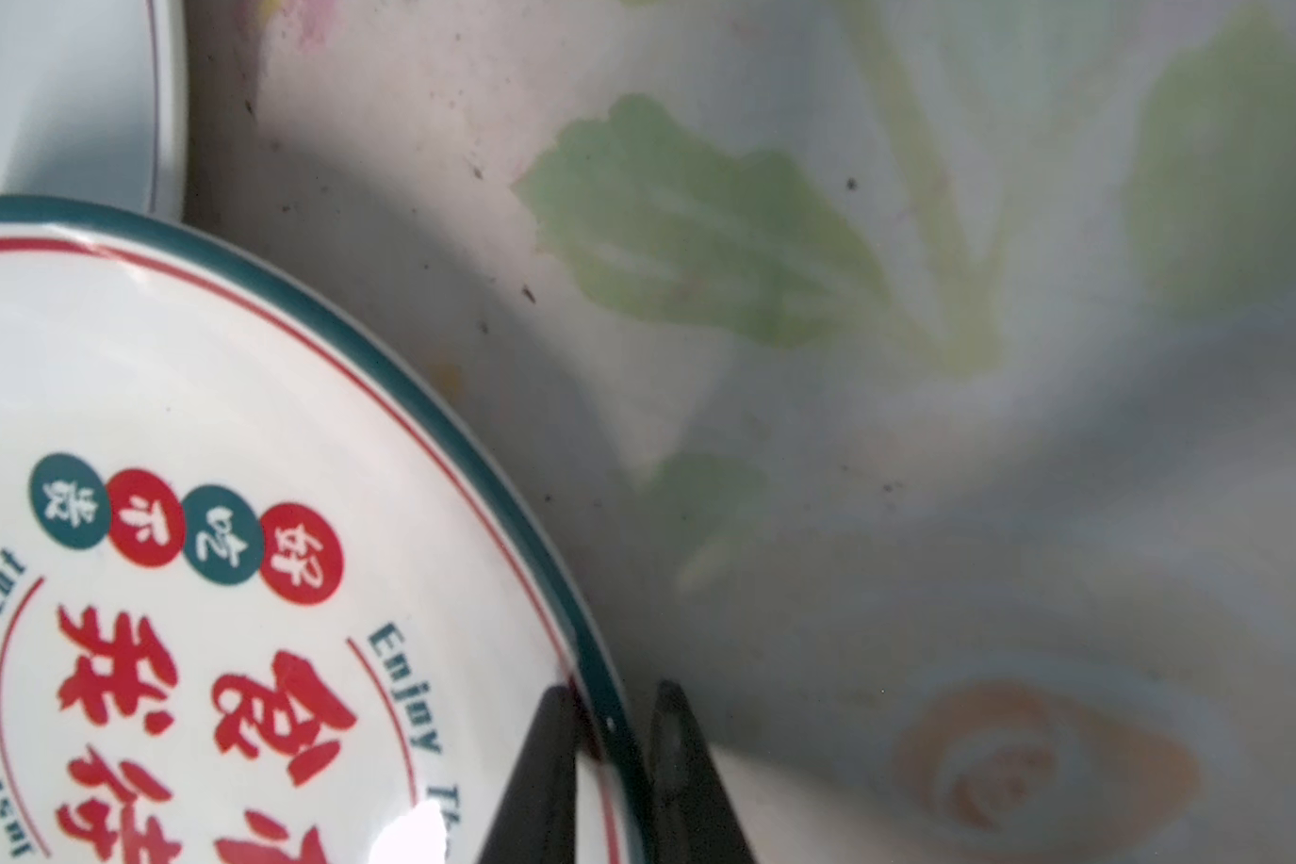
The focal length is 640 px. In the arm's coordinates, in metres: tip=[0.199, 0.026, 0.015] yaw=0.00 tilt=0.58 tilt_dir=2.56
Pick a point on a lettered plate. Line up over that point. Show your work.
Lettered plate: at (134, 606)
Spot straight below the gripper: (629, 669)
Gap right in the image ≈ -0.091 m
Gap up in the image ≈ -0.001 m
Image right, in the arm's axes = (cos(yaw), sin(yaw)) = (cos(0.00), sin(0.00)) = (1.000, 0.000)
Image up, in the arm's axes = (-sin(yaw), cos(yaw)) = (0.000, 1.000)
Move = gap right × image right + gap up × image up = -0.091 × (1.000, 0.000) + (-0.001) × (0.000, 1.000) = (-0.091, -0.001) m
Target = tip + move = (0.199, 0.026) + (-0.091, -0.001) = (0.108, 0.025) m
Length of the move = √((-0.091)² + (-0.001)²) = 0.091 m
Lined up before moving (within 0.02 m)? 0.091 ≥ 0.02, so no
